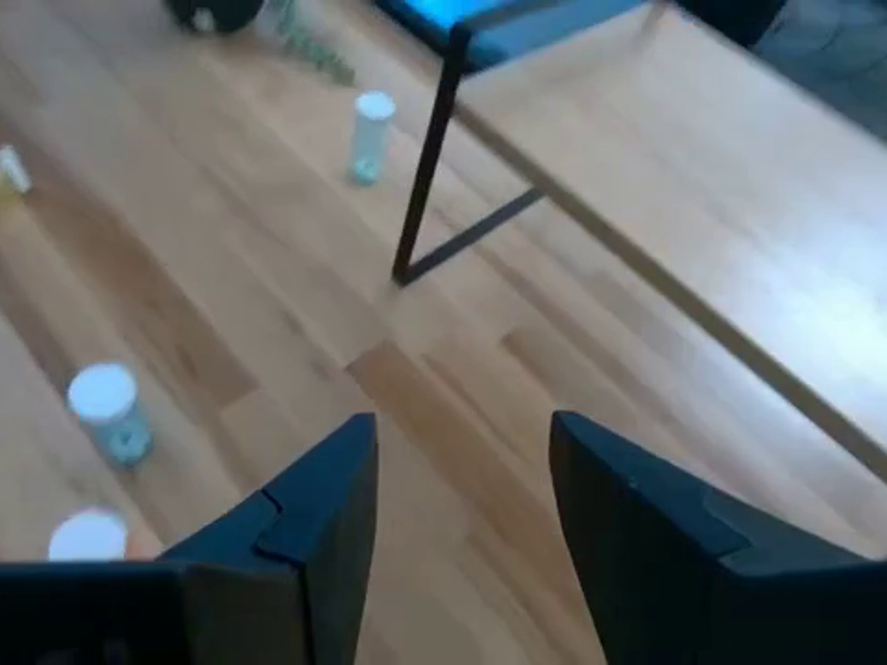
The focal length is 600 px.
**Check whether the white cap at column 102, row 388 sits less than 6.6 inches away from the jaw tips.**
No

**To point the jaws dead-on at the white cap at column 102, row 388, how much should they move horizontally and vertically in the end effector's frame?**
Left 5.9 inches / down 2.3 inches

